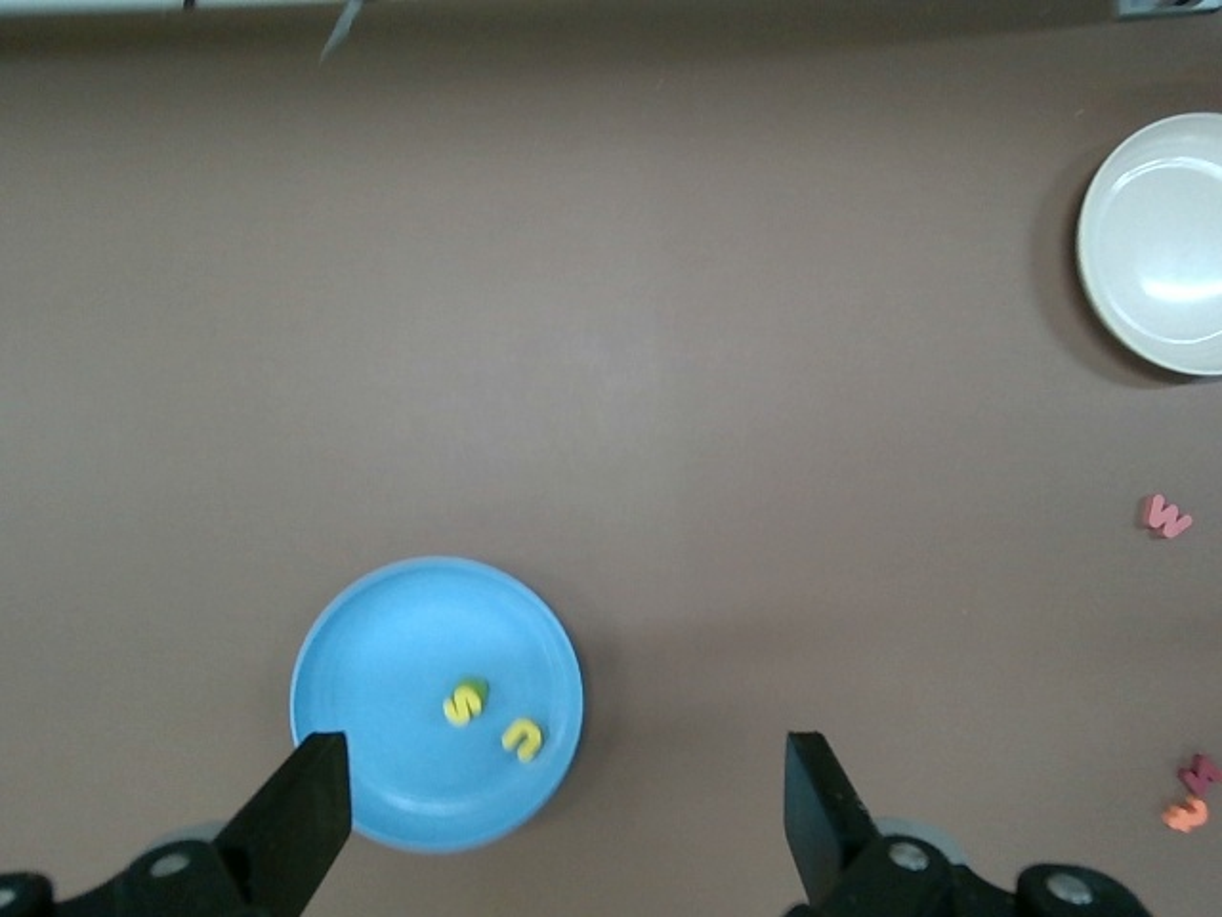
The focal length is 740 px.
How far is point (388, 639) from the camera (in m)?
0.523
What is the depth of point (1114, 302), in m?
0.559
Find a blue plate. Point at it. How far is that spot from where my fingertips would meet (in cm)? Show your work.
Where the fingertips would meet: at (570, 746), depth ≈ 16.4 cm
Blue plate: at (422, 625), depth ≈ 52.5 cm
Ahead = object depth - fingertip depth = 52.5 - 16.4 = 36.1 cm
Right of the fingertips ≈ -12.7 cm
Down from the fingertips ≈ 5.0 cm
Total distance = sqrt(ahead^2 + right^2 + down^2) = sqrt(36.1^2 + (-12.7)^2 + 5.0^2) = 38.6 cm
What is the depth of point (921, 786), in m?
0.547
